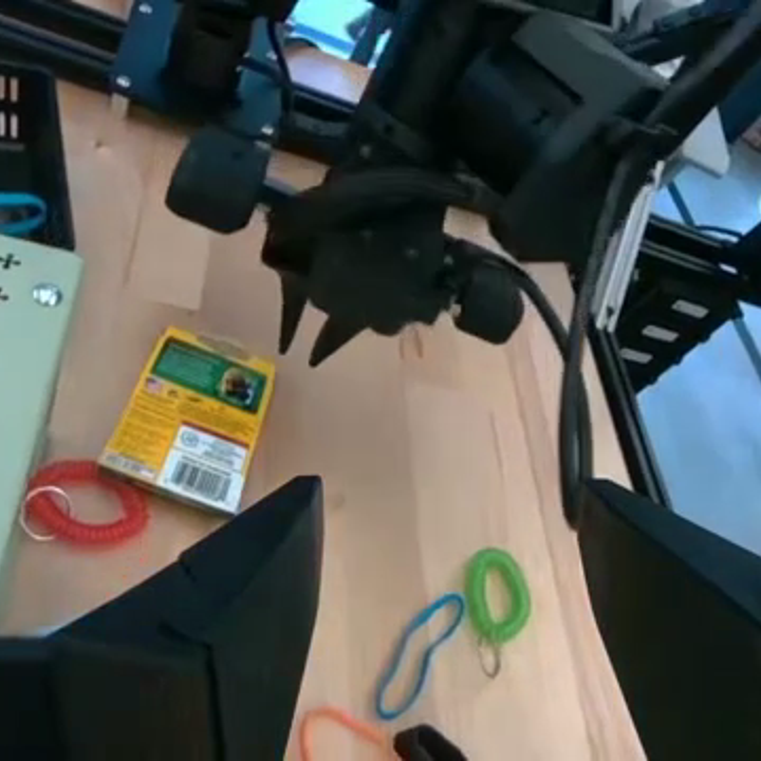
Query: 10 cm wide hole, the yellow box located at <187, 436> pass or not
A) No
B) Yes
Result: B)
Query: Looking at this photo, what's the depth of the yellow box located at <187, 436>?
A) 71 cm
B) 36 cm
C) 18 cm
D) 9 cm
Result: B)
